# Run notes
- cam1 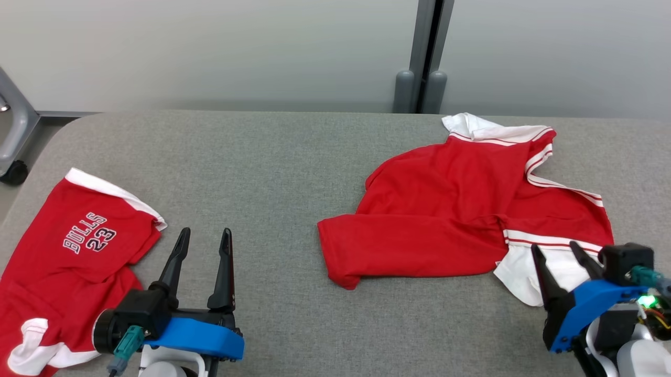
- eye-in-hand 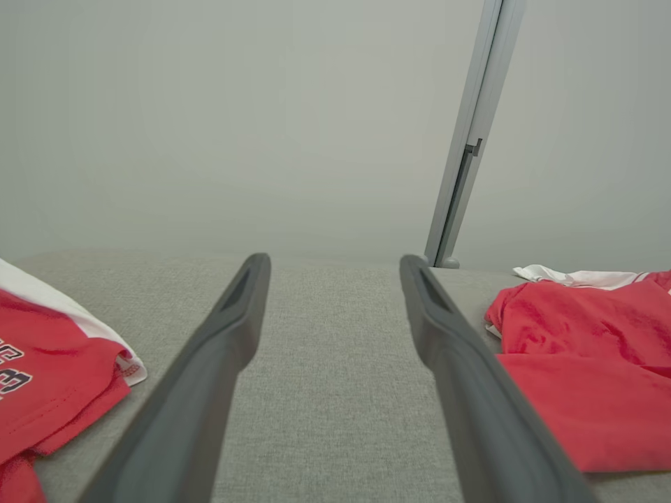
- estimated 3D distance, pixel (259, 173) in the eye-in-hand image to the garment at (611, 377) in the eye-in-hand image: 61.6 cm.
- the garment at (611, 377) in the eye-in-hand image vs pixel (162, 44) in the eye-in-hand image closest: The garment at (611, 377) in the eye-in-hand image.
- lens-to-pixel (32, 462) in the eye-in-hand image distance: 18.5 cm.
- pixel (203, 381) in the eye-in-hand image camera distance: 6.7 cm.
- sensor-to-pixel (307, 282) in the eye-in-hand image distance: 39.1 cm.
